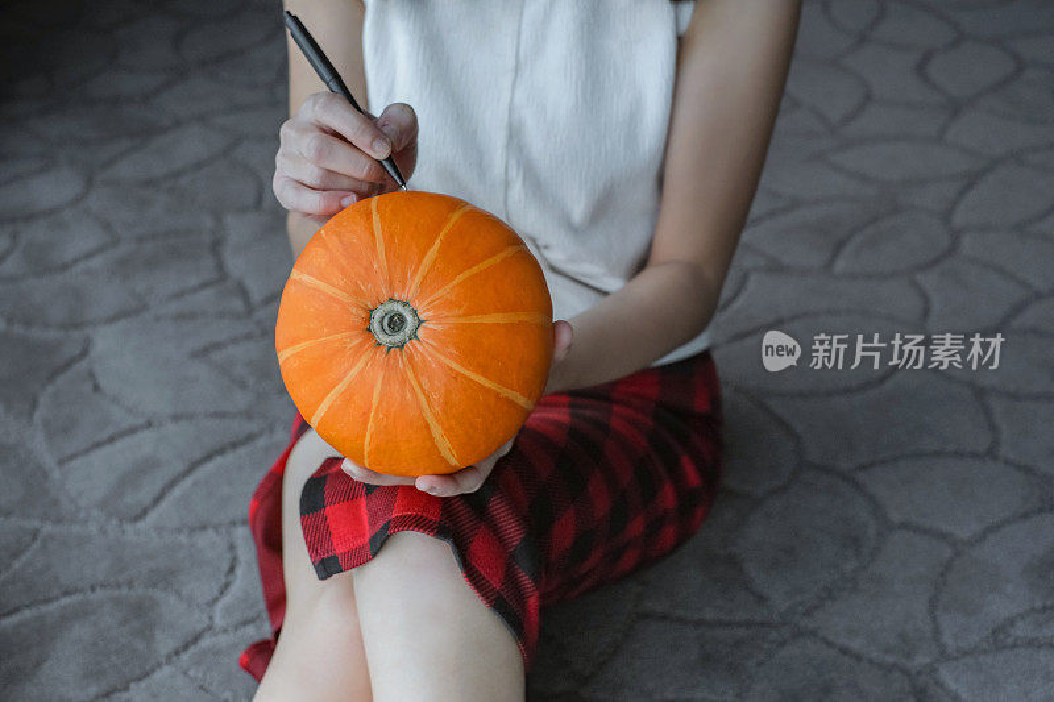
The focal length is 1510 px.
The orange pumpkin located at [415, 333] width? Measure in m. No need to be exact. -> 0.18
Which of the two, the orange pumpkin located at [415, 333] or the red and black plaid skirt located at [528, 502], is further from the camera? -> red and black plaid skirt
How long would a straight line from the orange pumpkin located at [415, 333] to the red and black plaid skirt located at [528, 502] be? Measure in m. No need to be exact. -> 0.24
